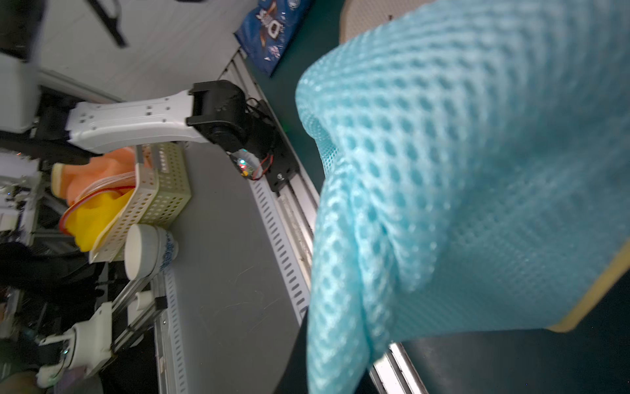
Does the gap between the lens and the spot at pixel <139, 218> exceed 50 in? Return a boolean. false
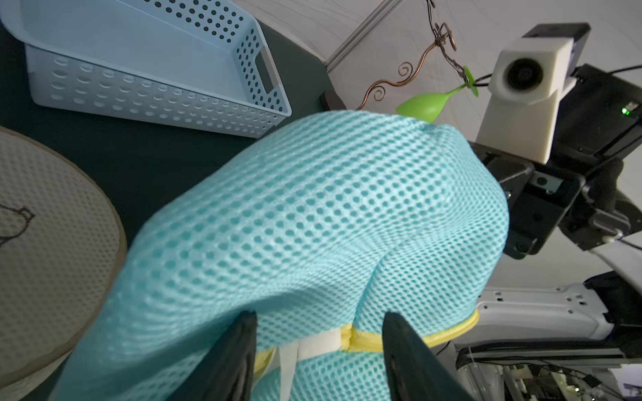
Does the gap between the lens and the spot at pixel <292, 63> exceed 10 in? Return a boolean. true
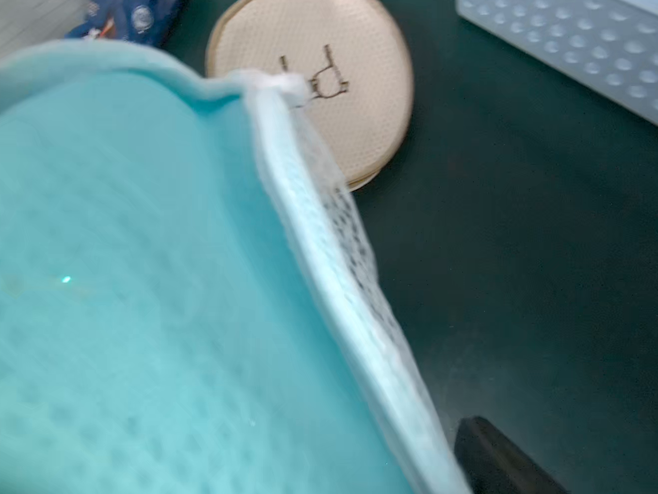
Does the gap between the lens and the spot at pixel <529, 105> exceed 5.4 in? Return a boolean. true
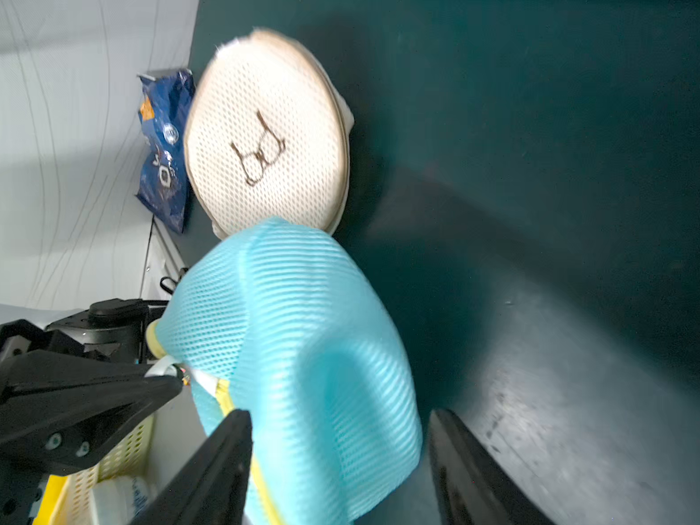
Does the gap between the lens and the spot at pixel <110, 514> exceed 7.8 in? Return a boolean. true
